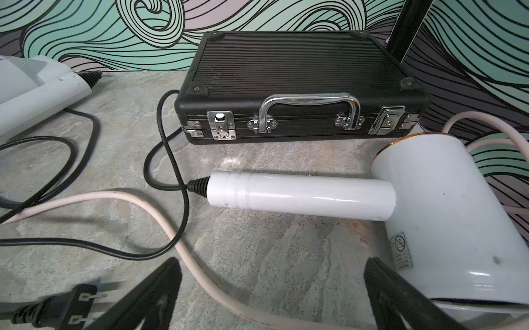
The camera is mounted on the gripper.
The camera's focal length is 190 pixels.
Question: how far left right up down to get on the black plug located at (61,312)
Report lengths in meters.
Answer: Roughly 0.150 m left and 0.061 m down.

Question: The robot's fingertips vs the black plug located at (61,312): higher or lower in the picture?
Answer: In the picture, the robot's fingertips appear higher than the black plug located at (61,312).

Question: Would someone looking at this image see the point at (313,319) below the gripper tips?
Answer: Yes.

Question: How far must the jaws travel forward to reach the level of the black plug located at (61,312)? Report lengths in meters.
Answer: 0.011 m forward.

